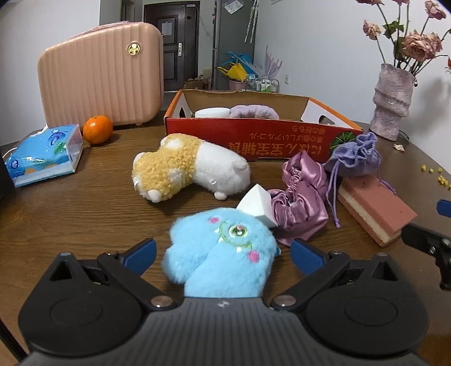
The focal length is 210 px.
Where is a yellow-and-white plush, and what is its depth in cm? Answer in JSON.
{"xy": [185, 159], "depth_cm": 23.2}
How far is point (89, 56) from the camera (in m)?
0.30
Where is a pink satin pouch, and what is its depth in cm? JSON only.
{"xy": [299, 211], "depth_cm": 16.6}
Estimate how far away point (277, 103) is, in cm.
48.3
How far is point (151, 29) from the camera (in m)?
0.31
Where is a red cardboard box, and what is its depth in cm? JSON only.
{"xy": [307, 125], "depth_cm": 28.7}
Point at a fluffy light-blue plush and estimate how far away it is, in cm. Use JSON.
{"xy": [221, 252], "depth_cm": 12.1}
